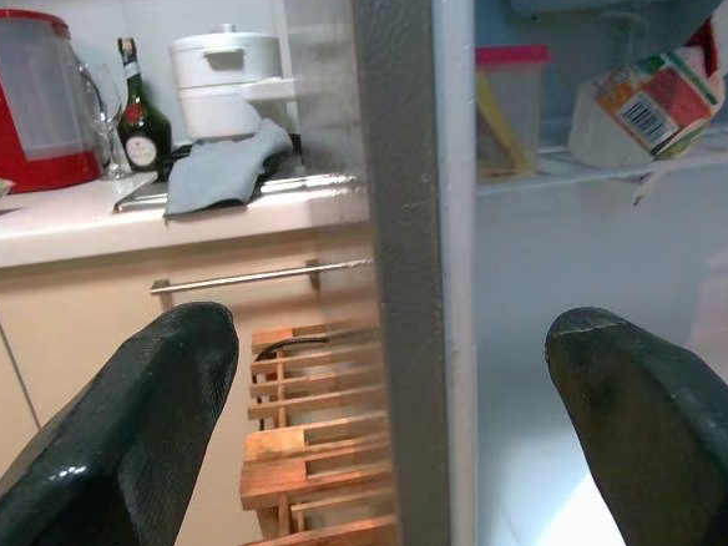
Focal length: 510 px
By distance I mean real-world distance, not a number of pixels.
how far away is pixel [416, 383] from pixel [441, 421]
2.1 centimetres

How far does pixel [441, 421] lie from the point of view of this shot?
A) 31.2 centimetres B) 11.6 centimetres C) 7.1 centimetres D) 19.0 centimetres
D

How far does the camera sit from pixel [20, 283]?
A) 224.9 centimetres B) 442.5 centimetres C) 114.3 centimetres D) 58.1 centimetres
D

How much distance separates the camera from pixel [456, 134]?
A) 10.2 centimetres B) 15.0 centimetres C) 6.9 centimetres
B

